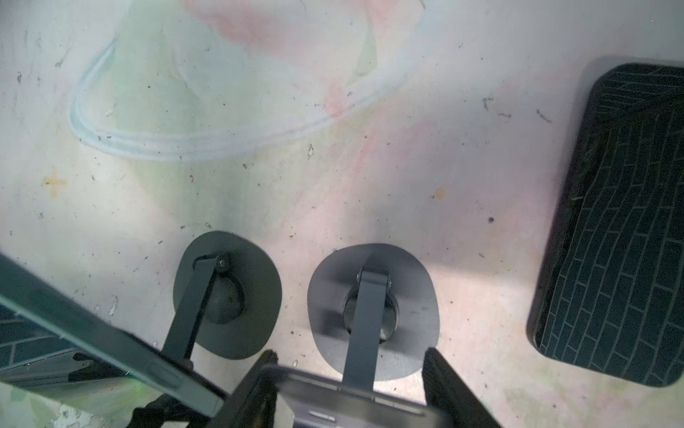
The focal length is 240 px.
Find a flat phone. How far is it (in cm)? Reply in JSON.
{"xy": [610, 222], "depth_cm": 12.6}
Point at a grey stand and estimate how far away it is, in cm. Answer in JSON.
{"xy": [369, 307], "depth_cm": 13.2}
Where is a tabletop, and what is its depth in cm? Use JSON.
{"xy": [259, 167], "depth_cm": 16.5}
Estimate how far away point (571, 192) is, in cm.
12.9
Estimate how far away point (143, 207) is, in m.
0.182
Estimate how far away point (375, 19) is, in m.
0.148
